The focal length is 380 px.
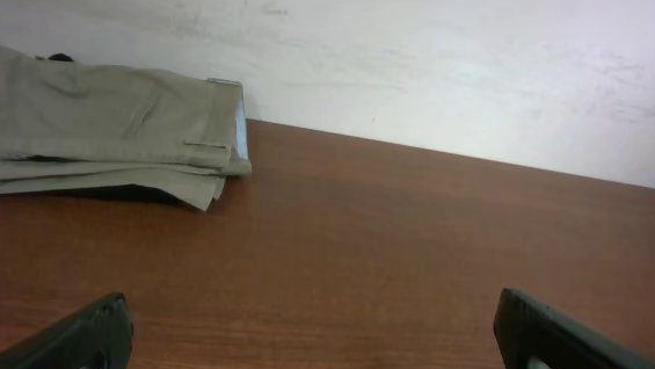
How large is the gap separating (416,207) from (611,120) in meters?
0.419

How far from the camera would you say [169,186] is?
1.175 feet

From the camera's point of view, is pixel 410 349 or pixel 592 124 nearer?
pixel 410 349

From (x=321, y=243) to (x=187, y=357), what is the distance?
0.170m

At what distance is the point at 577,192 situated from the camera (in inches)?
25.09

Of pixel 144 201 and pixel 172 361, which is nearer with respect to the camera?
pixel 172 361

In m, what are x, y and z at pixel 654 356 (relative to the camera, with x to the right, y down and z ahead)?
(0.295, 0.156, 0.350)

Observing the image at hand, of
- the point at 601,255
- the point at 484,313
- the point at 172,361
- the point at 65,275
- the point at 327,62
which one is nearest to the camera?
the point at 172,361

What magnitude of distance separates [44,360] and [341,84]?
0.563 m

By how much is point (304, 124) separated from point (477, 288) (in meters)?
0.369

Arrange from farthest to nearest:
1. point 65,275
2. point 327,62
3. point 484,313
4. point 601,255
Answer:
point 327,62 > point 601,255 > point 484,313 > point 65,275

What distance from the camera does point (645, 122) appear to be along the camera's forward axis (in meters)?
0.643

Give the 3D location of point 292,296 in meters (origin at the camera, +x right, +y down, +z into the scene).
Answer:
(-0.030, 0.094, 0.318)

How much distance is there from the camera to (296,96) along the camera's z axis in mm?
599

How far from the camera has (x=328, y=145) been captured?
0.584 meters

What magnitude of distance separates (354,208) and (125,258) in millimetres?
248

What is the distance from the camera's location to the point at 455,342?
31.4cm

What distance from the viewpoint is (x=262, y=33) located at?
0.546m

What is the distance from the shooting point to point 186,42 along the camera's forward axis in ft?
1.800

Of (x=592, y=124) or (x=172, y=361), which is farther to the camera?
(x=592, y=124)

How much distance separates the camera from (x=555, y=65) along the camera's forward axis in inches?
23.11

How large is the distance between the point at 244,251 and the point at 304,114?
0.321 meters

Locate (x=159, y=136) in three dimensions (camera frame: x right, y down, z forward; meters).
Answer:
(-0.186, -0.053, 0.410)
